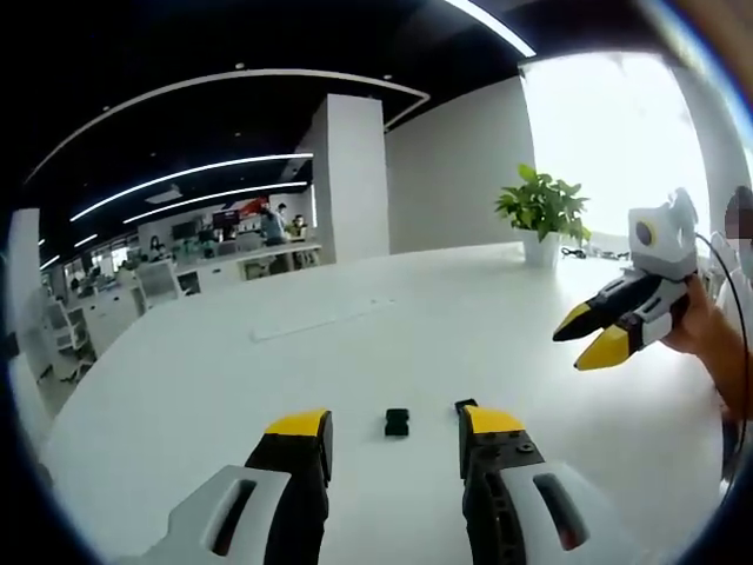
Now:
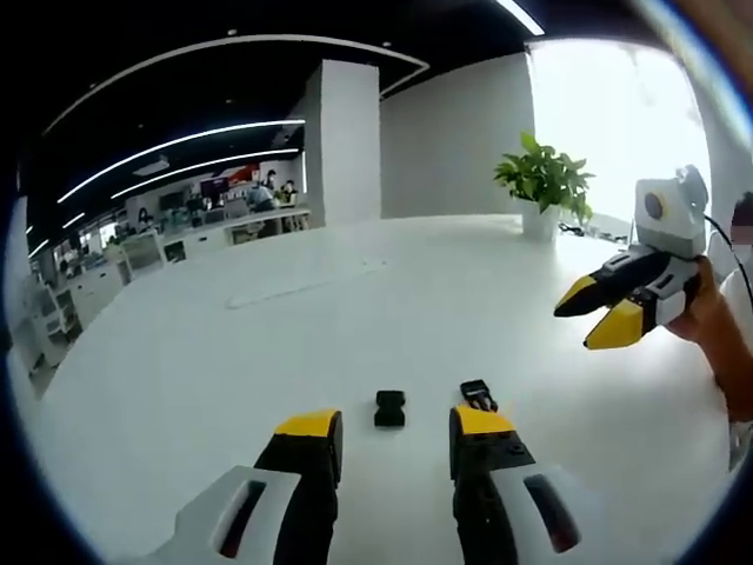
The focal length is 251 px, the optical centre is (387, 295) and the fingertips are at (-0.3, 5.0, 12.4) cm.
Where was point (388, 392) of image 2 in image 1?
[395, 410]
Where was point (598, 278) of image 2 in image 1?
[592, 305]
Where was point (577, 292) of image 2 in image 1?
[574, 318]
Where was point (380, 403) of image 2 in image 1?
[389, 418]
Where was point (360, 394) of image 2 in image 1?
[372, 413]
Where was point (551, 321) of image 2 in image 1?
[550, 346]
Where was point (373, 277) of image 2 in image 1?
[383, 311]
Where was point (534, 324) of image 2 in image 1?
[535, 349]
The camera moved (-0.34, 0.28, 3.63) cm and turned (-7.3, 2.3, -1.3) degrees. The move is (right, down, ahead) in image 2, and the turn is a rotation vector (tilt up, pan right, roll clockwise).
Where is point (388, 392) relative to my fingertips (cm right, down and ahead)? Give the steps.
Same point in image 1: (395, 410)
Lens distortion: too large to triangulate
Estimated depth ~ 15.6 cm
Right of the camera ~ 0.0 cm
Down from the camera ~ 6.4 cm
Offset = (right, down, depth) - fingertips = (0.0, 6.4, 15.6) - (-0.3, 5.0, 12.4) = (0.3, 1.4, 3.2) cm
Between the fingers? no
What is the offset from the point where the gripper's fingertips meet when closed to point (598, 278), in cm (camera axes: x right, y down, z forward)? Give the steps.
Same point in image 1: (592, 305)
Lens distortion: too large to triangulate
Estimated depth ~ 15.2 cm
Right of the camera ~ 17.4 cm
Down from the camera ~ -1.4 cm
Offset = (right, down, depth) - fingertips = (17.4, -1.4, 15.2) - (-0.3, 5.0, 12.4) = (17.7, -6.4, 2.8) cm
Between the fingers? no
